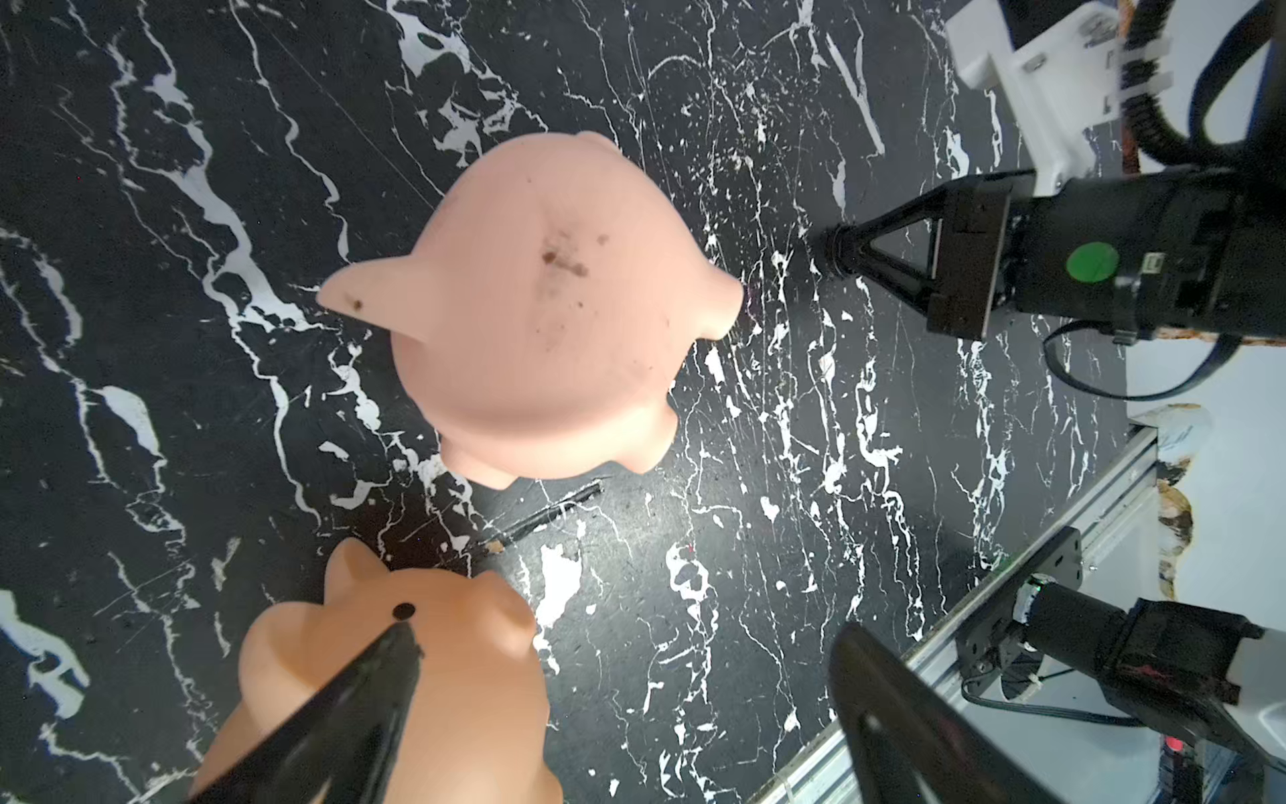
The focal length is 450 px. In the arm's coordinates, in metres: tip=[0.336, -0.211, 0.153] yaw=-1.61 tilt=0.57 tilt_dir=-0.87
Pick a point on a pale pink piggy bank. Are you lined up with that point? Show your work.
Pale pink piggy bank: pixel (556, 291)
Where the gripper would land: (507, 480)
Error right in the image ≈ -0.002 m
Error up in the image ≈ 0.074 m
Image right, in the arm's axes = (cos(yaw), sin(yaw)) = (cos(-1.61), sin(-1.61)) = (-0.039, -0.999)
Image up, in the arm's axes = (-sin(yaw), cos(yaw)) = (0.999, -0.039)
Move = error right × image right + error up × image up = -0.002 × (-0.039, -0.999) + 0.074 × (0.999, -0.039) = (0.074, -0.001) m
Target = tip + move = (0.336, -0.211) + (0.074, -0.001) = (0.410, -0.212) m
Length of the move = √(0.074² + (-0.001)²) = 0.074 m
Lined up (within 0.02 m)? 0.074 ≥ 0.02, so no
